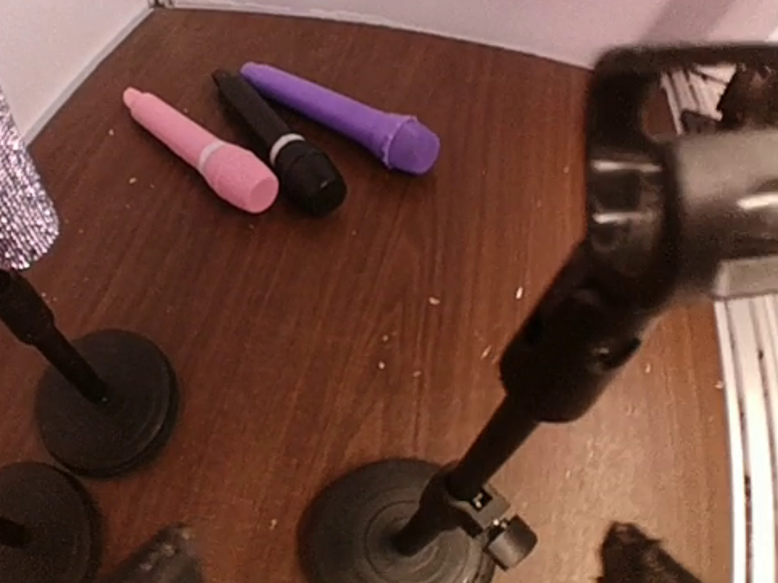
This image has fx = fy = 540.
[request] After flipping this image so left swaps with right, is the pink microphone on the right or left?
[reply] right
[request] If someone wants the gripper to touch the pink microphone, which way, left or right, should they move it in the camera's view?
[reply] left
